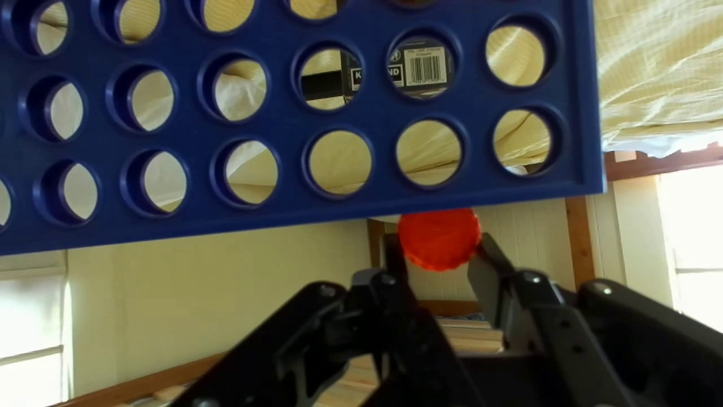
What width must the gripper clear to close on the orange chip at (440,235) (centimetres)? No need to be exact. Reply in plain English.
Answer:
3 centimetres, roughly.
